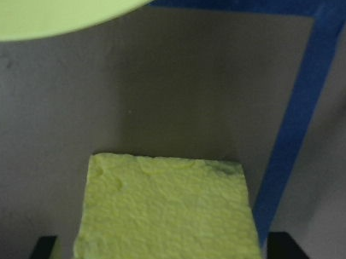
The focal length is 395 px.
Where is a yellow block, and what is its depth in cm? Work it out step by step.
Pixel: (166, 231)
Edges: (80, 229), (256, 229)
Size in pixels = 256 - 80 = 176 px
Actual size ≈ 5.7 cm
Depth = focal length · actual size / size in pixels = 395 · 5.7 / 176 = 12.8 cm
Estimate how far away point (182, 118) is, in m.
0.15
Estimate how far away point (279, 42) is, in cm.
12.8
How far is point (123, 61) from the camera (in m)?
0.13
